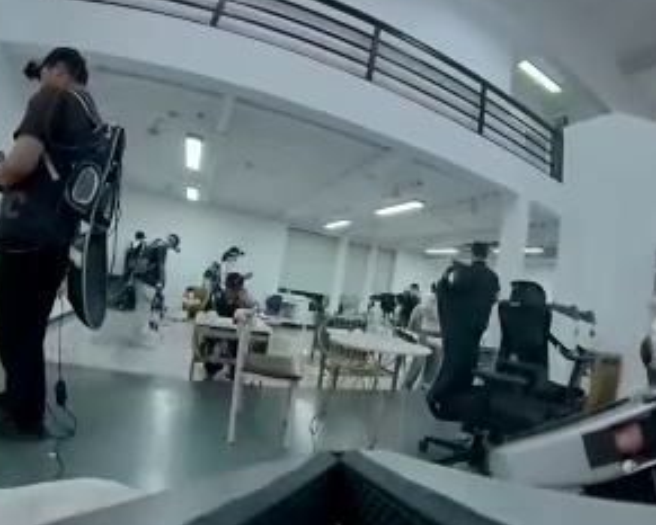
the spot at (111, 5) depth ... 222 cm
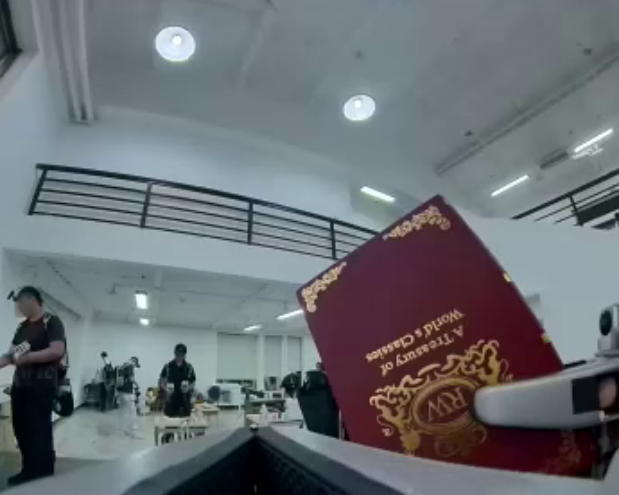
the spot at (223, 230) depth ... 392 cm
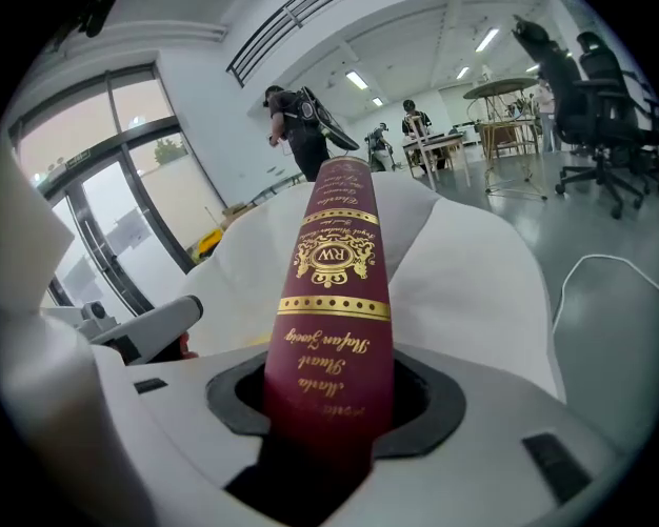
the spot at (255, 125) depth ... 232 cm
